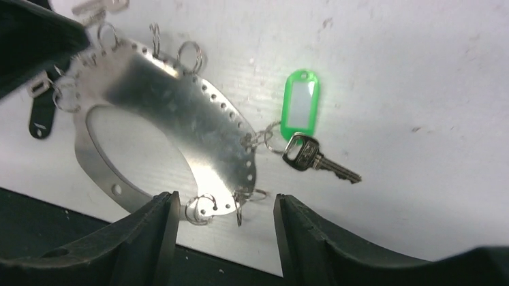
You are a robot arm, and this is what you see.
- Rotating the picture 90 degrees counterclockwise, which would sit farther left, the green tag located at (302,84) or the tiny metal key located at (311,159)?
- the green tag
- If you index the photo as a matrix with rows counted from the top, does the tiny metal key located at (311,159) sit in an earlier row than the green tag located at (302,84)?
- no
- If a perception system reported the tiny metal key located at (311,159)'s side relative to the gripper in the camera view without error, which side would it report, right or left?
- right
